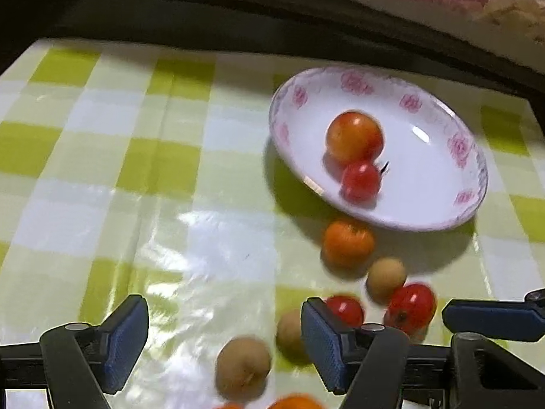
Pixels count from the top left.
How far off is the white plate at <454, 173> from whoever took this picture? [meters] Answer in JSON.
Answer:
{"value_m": 0.333}
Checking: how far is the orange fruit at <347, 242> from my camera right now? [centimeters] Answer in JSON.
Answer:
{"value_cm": 26.8}
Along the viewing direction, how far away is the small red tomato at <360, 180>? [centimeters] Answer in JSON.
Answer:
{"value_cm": 29.9}
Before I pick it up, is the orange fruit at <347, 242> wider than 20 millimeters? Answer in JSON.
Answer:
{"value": true}
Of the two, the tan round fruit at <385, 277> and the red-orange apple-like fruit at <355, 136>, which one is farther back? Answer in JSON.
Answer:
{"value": "red-orange apple-like fruit"}
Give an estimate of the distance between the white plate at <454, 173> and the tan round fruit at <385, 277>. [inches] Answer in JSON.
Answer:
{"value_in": 5.4}
